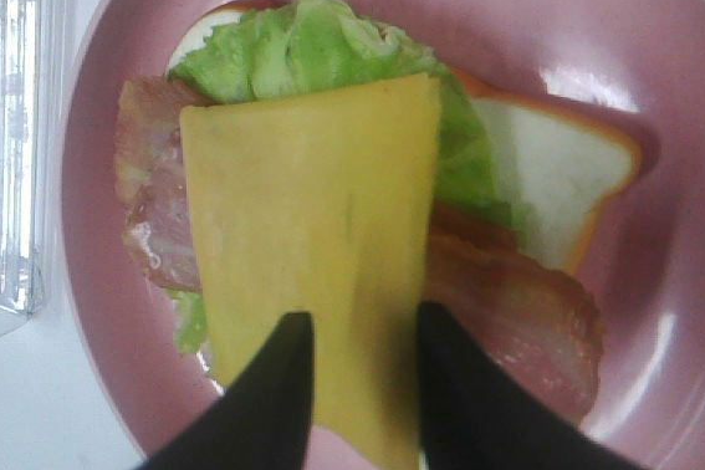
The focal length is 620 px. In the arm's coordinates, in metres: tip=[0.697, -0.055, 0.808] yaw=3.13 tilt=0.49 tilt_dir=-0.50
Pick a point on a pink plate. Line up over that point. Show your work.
Pink plate: pixel (588, 9)
Where the gripper would land: (364, 343)
Gap right in the image ≈ 0.035 m
Gap up in the image ≈ 0.069 m
Image right, in the arm's axes = (cos(yaw), sin(yaw)) = (cos(3.13), sin(3.13)) = (-1.000, 0.012)
Image up, in the arm's axes = (-sin(yaw), cos(yaw)) = (-0.012, -1.000)
Move = gap right * image right + gap up * image up = 0.035 * (-1.000, 0.012) + 0.069 * (-0.012, -1.000) = (-0.036, -0.069) m
Goal = tip + move = (0.697, -0.055) + (-0.036, -0.069) = (0.661, -0.124) m
Distance to move = sqrt((-0.036)^2 + (-0.069)^2) = 0.078 m
Lined up already (within 0.02 m)? 0.078 >= 0.02, so no
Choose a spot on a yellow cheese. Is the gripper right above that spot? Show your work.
Yellow cheese: pixel (308, 188)
Where the gripper would land: (364, 343)
Gap right in the image ≈ -0.015 m
Gap up in the image ≈ 0.030 m
Image right, in the arm's axes = (cos(yaw), sin(yaw)) = (cos(3.13), sin(3.13)) = (-1.000, 0.012)
Image up, in the arm's axes = (-sin(yaw), cos(yaw)) = (-0.012, -1.000)
Move = gap right * image right + gap up * image up = -0.015 * (-1.000, 0.012) + 0.030 * (-0.012, -1.000) = (0.015, -0.030) m
Goal = tip + move = (0.697, -0.055) + (0.015, -0.030) = (0.712, -0.085) m
Distance to move = sqrt(0.015^2 + (-0.030)^2) = 0.034 m
Lined up (within 0.02 m)? 0.034 >= 0.02, so no
